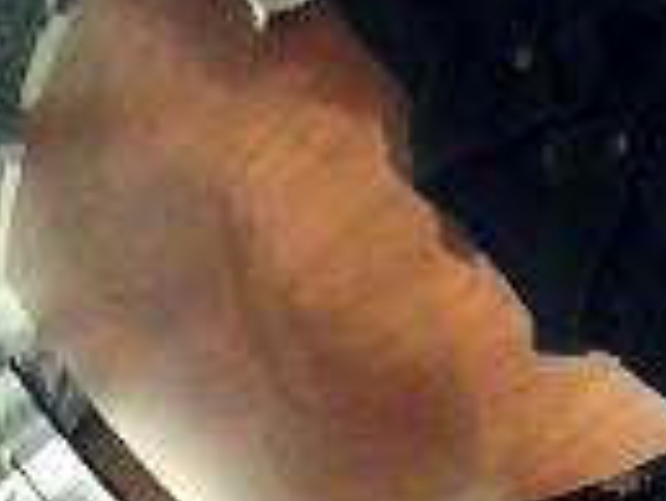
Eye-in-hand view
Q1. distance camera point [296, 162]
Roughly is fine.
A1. roughly 26 cm

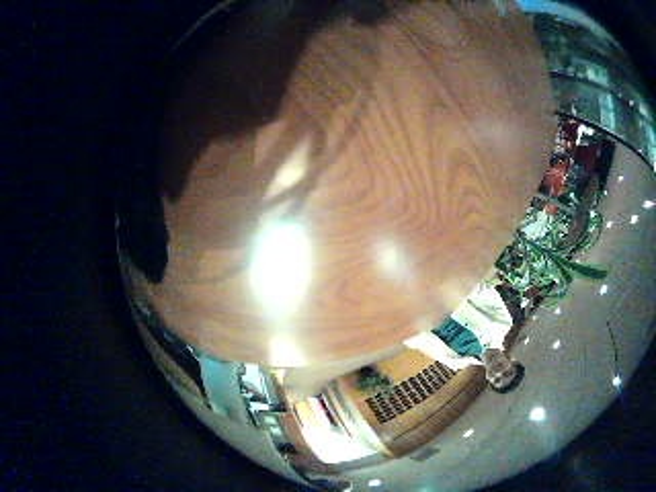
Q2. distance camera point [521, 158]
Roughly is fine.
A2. roughly 15 cm

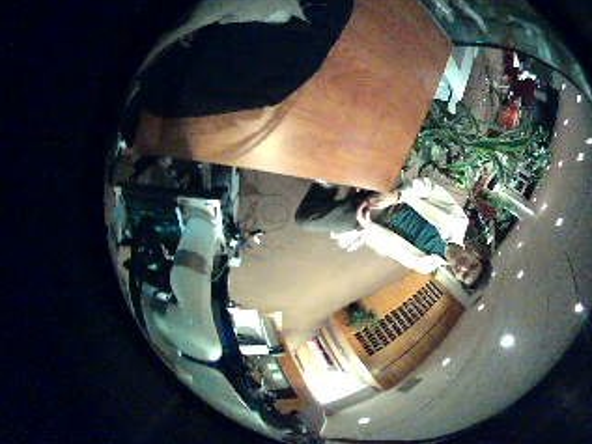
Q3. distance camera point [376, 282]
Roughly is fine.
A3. roughly 339 cm

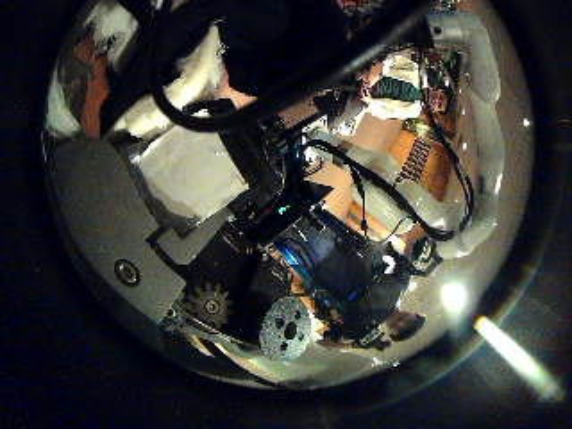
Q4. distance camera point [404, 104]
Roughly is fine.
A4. roughly 83 cm

